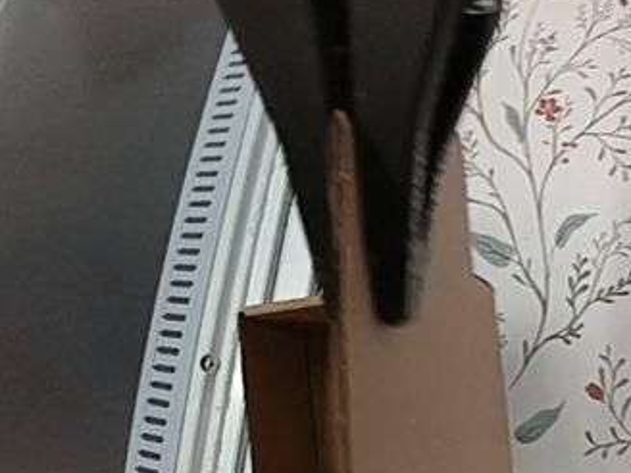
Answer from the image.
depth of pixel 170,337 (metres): 0.41
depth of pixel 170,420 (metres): 0.39
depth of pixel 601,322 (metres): 0.31
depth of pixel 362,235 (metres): 0.10
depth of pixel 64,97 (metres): 0.54
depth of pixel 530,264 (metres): 0.34
